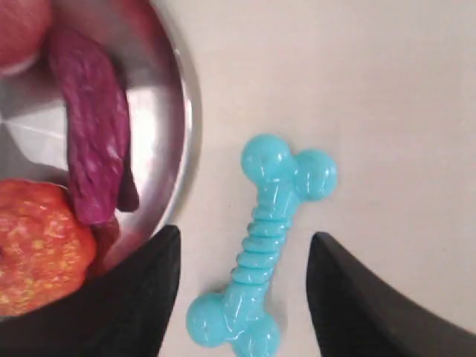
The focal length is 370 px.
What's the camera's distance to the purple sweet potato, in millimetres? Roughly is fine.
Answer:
218
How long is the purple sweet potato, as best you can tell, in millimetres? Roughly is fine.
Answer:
118
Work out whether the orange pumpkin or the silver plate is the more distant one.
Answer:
silver plate
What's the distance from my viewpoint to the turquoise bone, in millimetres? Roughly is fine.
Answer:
226
